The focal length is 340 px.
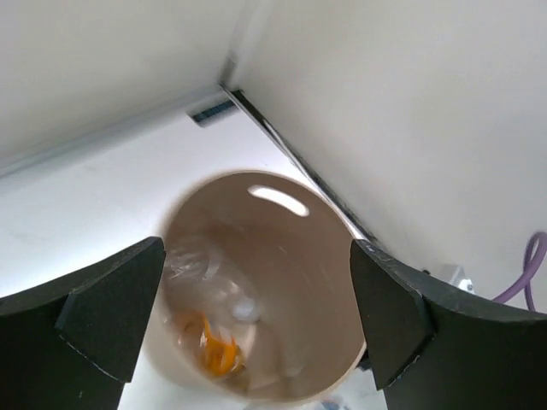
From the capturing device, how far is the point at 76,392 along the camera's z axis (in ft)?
0.281

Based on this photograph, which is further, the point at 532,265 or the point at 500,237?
the point at 500,237

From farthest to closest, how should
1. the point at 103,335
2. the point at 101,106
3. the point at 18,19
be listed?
the point at 101,106
the point at 18,19
the point at 103,335

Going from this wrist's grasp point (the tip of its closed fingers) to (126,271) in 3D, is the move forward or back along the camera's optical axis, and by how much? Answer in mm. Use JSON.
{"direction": "back", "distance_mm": 36}

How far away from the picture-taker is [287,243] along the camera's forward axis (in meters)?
0.379

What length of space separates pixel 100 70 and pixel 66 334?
0.472 meters

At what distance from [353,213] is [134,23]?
54.1 cm

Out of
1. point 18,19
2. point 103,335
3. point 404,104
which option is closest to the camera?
point 103,335

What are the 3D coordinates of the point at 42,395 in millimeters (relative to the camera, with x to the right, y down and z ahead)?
(-51, 43, 75)

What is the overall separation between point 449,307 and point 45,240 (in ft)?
1.581

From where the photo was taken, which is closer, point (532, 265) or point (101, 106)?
point (532, 265)

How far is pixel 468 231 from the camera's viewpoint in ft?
1.950

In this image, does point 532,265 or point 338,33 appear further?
point 338,33

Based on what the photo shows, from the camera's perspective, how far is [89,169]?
49.5 centimetres

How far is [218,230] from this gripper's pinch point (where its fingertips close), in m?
0.223

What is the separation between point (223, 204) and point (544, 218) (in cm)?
49.7

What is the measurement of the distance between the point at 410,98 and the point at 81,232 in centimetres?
53.6

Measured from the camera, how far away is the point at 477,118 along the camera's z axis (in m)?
0.494

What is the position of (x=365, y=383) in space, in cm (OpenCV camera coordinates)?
(15.2, 27.2, 51.5)

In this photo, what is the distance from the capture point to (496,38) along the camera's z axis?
1.421 feet

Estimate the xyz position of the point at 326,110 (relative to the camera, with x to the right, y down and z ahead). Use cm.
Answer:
(11.6, -19.2, 65.8)

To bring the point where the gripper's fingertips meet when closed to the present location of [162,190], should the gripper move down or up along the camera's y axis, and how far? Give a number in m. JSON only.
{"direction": "up", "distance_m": 0.046}

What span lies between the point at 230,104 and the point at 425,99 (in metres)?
0.360

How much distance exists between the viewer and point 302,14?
1.913 feet

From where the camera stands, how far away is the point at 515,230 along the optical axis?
541mm

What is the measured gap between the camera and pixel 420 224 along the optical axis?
2.138 feet

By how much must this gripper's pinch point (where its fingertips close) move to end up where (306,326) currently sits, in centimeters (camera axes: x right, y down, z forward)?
(4.7, 10.8, 20.4)
